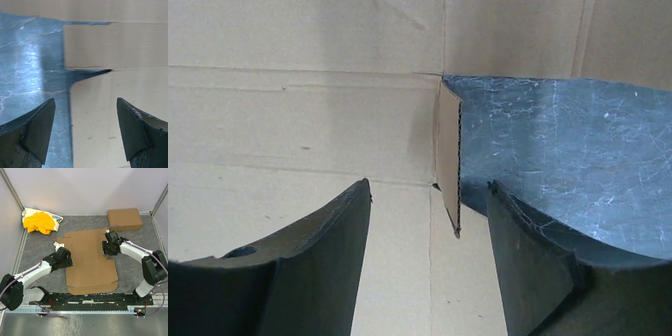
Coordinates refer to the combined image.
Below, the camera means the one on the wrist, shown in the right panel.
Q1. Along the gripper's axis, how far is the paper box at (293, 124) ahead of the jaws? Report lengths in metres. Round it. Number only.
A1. 0.05

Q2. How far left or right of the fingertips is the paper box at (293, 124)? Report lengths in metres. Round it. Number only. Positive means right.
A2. -0.08

